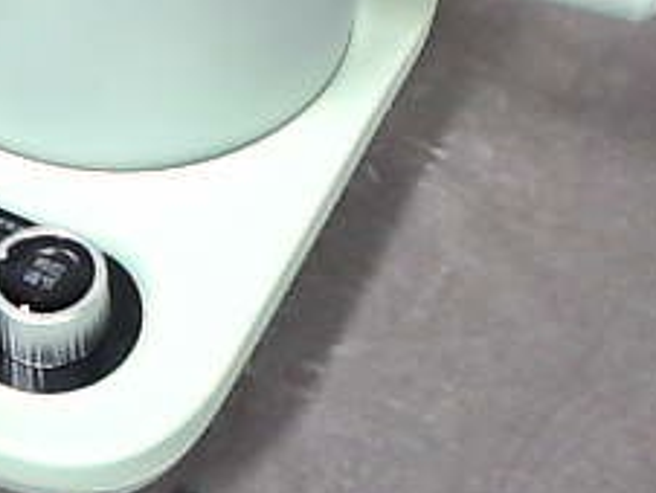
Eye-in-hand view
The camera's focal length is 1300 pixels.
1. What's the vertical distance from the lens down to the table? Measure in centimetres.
approx. 35.0 cm
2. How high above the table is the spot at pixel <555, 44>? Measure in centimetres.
approx. 0.0 cm
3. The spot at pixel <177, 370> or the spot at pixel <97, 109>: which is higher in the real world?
the spot at pixel <97, 109>
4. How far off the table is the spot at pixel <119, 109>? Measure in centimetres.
approx. 8.3 cm
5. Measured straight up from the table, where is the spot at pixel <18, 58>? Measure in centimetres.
approx. 9.7 cm
